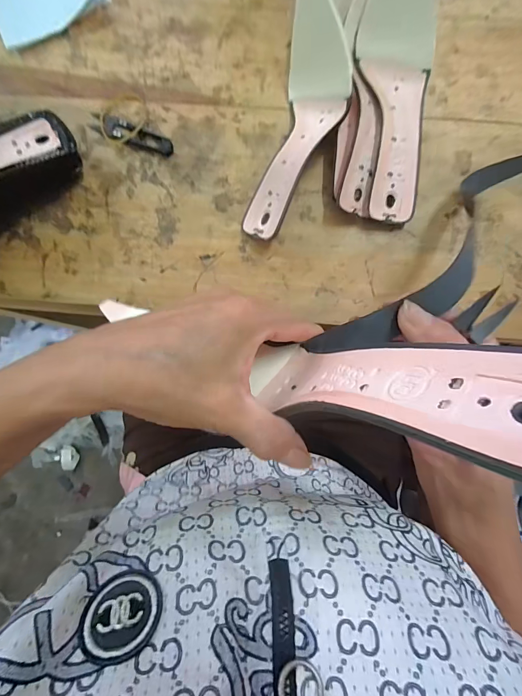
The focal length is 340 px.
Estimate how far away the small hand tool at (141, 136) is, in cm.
38.0
